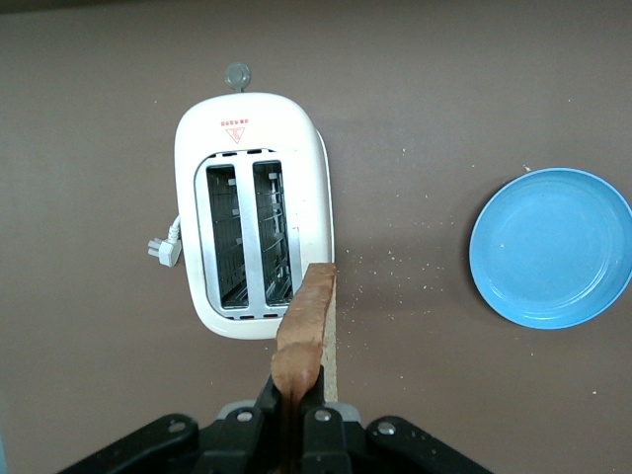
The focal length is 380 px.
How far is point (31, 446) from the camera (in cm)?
55.9
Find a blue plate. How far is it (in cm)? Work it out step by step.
Position in the image: (551, 241)
Edges: (551, 168), (551, 328)
Size in the image = 328 - 168 = 160 px
Physical size: about 19.8 cm
Depth = focal length * physical size / size in the image = 380 * 19.8 / 160 = 47.0 cm
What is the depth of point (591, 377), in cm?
50.3
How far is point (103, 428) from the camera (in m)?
0.55
